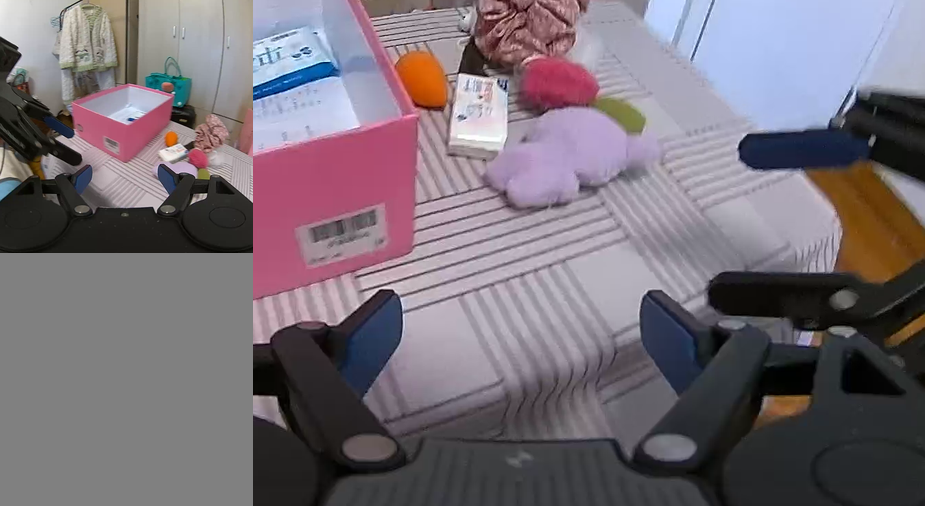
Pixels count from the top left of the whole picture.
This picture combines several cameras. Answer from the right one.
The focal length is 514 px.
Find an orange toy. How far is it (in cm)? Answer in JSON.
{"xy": [422, 81], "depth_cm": 39.5}
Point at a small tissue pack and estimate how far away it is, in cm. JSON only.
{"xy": [477, 115], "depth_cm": 38.2}
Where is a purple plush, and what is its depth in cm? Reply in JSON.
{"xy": [566, 161], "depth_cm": 34.6}
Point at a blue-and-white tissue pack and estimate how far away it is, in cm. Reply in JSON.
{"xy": [264, 77], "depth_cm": 38.4}
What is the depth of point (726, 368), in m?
0.083
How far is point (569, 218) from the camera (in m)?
0.353
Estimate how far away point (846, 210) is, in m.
1.376
